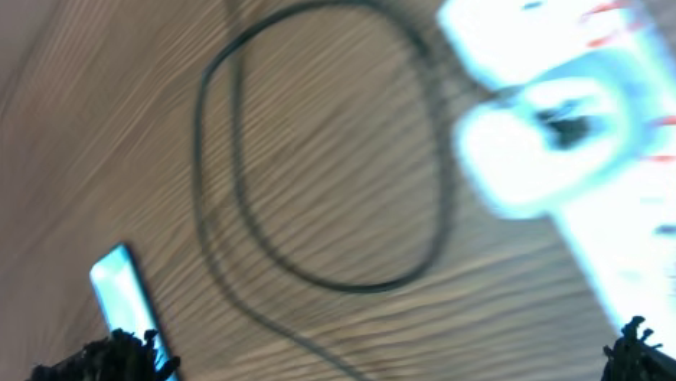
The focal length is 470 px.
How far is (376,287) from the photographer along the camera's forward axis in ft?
0.96

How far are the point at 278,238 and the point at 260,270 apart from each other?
1.32 inches

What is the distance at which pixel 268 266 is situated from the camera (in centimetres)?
34.9

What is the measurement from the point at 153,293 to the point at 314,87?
26.2 centimetres

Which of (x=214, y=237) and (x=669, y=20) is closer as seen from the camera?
(x=669, y=20)

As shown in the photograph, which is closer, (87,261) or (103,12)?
(103,12)

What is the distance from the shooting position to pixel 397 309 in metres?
0.29

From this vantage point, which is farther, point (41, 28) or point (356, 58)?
point (41, 28)

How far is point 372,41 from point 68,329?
1.616ft

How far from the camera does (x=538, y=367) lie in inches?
9.42

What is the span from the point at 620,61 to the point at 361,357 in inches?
9.09

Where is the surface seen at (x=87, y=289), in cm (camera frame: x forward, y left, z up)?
(51.5, 26.1, -10.4)

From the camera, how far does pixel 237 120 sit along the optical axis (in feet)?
1.14

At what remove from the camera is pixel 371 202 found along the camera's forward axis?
0.29 meters

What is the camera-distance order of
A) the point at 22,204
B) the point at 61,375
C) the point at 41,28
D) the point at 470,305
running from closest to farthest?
the point at 61,375 < the point at 470,305 < the point at 41,28 < the point at 22,204

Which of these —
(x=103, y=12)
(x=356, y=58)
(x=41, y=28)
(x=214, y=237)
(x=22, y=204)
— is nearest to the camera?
(x=356, y=58)

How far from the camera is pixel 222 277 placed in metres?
0.38

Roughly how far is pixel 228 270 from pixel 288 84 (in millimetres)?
156

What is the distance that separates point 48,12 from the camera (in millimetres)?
485

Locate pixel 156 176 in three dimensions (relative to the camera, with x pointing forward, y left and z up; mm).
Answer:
(416, 154, 12)

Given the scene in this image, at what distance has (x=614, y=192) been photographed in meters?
0.18

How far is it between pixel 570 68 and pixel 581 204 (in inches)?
2.43

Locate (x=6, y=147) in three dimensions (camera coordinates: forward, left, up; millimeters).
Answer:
(583, 386, 50)
